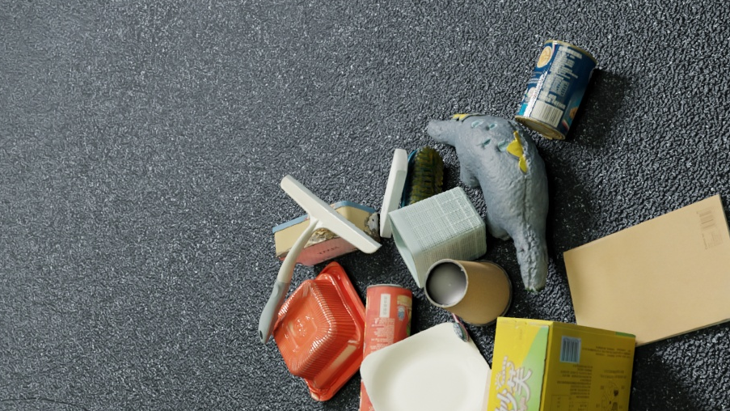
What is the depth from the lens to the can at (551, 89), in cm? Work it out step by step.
Edges: (574, 45), (538, 133)
Physical size across the line of sight ≈ 12.8 cm
Apparent size = √((574 - 538)² + (133 - 45)²) = 95 px
Focal length ≈ 740 px
Depth = focal length × physical size / apparent size = 740 × 12.8 / 95 = 99.7 cm
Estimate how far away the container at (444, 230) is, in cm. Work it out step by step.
Edges: (399, 253), (478, 213)
Physical size across the line of sight ≈ 12.3 cm
Apparent size = √((478 - 399)² + (253 - 213)²) = 89 px
Depth = focal length × physical size / apparent size = 740 × 12.3 / 89 = 102.3 cm
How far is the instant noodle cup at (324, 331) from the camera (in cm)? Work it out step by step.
Edges: (294, 290), (352, 375)
Physical size across the line of sight ≈ 16.3 cm
Apparent size = √((352 - 294)² + (375 - 290)²) = 103 px
Depth = focal length × physical size / apparent size = 740 × 16.3 / 103 = 117.1 cm
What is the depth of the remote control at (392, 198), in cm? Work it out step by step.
Edges: (404, 149), (383, 237)
Physical size across the line of sight ≈ 13.7 cm
Apparent size = √((404 - 383)² + (237 - 149)²) = 90 px
Depth = focal length × physical size / apparent size = 740 × 13.7 / 90 = 112.6 cm
